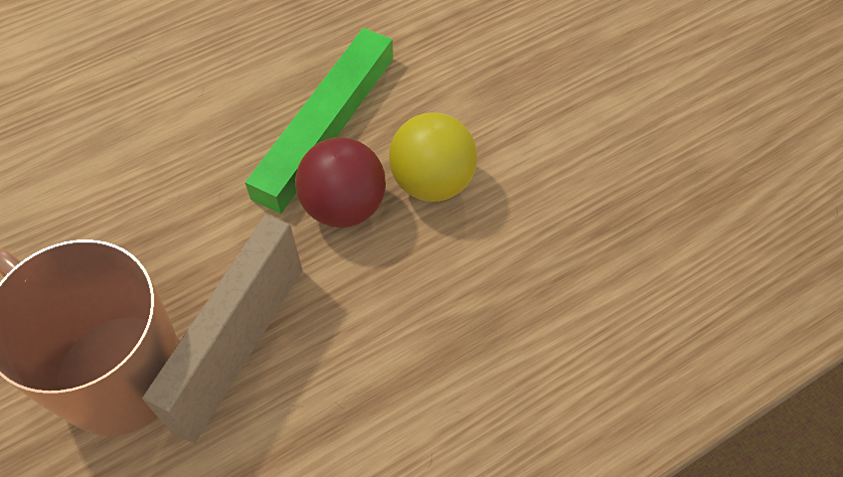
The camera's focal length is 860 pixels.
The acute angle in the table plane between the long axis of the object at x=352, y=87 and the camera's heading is 29°.
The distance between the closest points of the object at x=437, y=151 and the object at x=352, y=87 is 4.8 centimeters.
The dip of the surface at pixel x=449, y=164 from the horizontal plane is 50°.
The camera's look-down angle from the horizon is 60°.
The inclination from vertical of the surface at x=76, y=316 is 5°.
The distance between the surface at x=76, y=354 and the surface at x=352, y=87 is 24.7 centimeters.
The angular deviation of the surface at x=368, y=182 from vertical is 38°.
